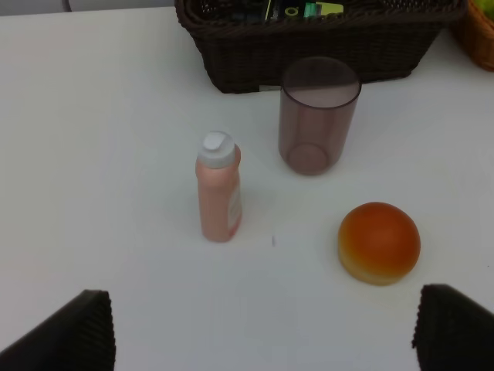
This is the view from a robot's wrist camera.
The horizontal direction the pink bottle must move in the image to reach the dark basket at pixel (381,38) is right.
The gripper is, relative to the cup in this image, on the left.
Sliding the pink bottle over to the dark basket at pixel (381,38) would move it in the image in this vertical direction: up.
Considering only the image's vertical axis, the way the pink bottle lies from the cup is down.
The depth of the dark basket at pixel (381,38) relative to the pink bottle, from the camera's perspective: farther.
